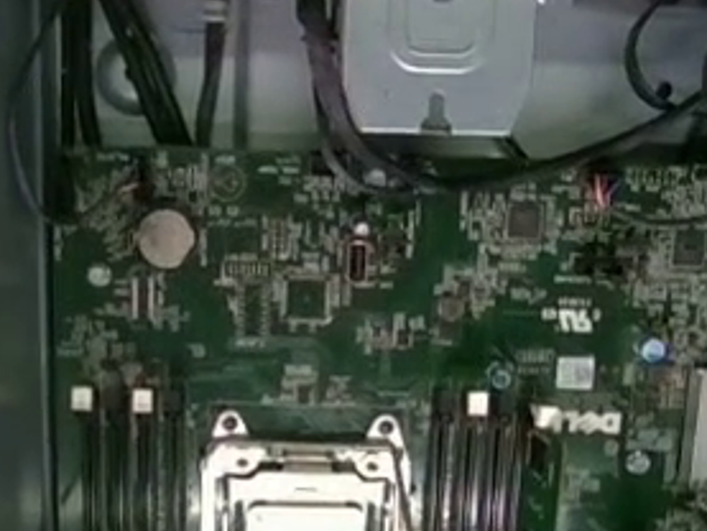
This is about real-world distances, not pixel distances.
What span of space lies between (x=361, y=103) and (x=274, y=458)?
147 millimetres

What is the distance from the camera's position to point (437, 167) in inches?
13.81

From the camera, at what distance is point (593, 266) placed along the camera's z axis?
359 mm

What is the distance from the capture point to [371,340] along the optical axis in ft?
1.178

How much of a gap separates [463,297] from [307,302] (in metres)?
0.054

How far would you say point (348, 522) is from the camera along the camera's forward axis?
0.360 meters

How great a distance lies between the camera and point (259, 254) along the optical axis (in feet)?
1.155

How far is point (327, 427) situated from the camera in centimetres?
36.3

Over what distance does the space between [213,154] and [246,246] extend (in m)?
0.033

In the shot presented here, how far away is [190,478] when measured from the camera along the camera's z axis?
14.22 inches

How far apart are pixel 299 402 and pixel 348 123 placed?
0.119 metres

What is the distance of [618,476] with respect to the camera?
0.373 meters

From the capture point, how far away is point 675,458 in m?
0.373

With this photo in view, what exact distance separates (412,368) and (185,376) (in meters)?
0.081

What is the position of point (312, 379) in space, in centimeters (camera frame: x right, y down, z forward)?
(-1.5, 4.1, 36.0)

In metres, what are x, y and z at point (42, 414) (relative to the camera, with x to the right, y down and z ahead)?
(-0.109, 0.052, 0.344)

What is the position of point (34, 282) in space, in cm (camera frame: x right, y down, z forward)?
(-10.8, 0.6, 33.6)

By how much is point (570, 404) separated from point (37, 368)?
18.9 centimetres
